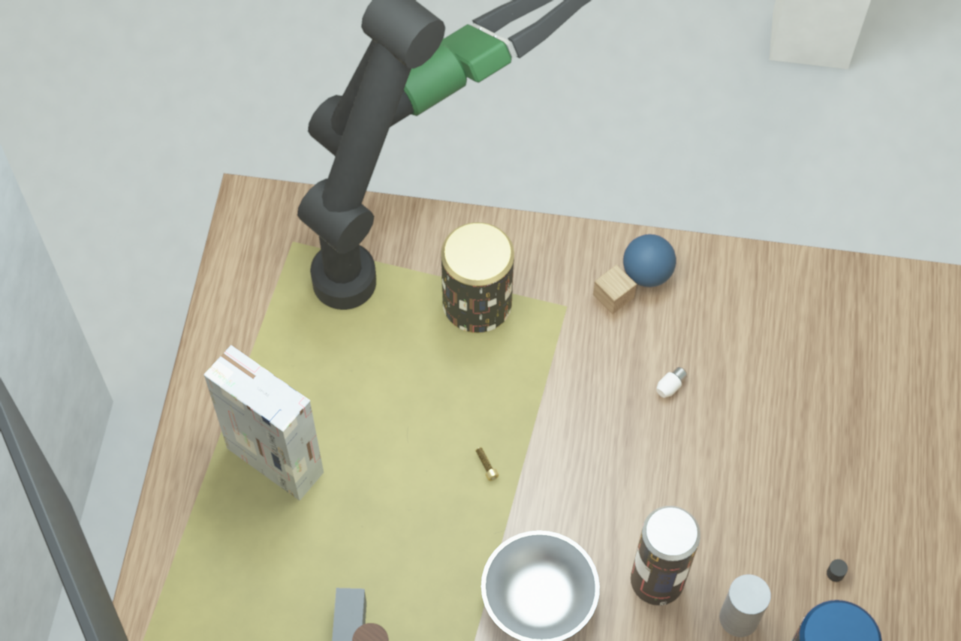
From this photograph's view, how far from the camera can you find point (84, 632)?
3.659 ft

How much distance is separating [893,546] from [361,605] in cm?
52.8

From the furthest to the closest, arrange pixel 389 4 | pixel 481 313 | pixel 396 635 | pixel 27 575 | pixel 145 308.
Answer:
pixel 145 308, pixel 27 575, pixel 481 313, pixel 396 635, pixel 389 4

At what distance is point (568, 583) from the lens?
5.288 ft

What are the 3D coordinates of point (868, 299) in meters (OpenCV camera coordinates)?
(0.414, -0.023, 1.771)

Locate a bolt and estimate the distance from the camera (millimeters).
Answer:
(487, 465), 1665 millimeters

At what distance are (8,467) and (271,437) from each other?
24.93 inches

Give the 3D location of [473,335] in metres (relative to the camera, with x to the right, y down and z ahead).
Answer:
(-0.008, 0.016, 1.746)

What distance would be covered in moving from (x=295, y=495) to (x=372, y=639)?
32.4cm

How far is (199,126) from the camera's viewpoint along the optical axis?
8.893 ft

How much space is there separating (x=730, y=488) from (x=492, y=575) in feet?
0.853

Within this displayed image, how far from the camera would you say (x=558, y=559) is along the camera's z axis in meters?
1.617

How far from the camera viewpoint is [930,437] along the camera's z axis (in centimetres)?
169.4

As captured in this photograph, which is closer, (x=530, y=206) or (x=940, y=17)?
(x=530, y=206)

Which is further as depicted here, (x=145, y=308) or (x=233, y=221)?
(x=145, y=308)

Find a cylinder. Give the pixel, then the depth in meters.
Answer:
(745, 606), 1.535 meters

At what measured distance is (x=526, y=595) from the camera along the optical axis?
63.26 inches

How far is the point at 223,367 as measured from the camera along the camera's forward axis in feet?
5.044

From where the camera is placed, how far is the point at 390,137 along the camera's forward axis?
270.2cm
